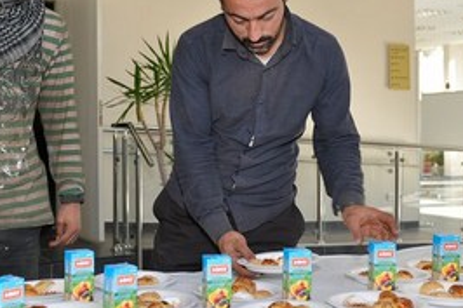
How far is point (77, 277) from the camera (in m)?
1.63
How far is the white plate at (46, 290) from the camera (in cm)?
169.5
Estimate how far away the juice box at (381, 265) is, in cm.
175.1
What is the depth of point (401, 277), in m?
1.91
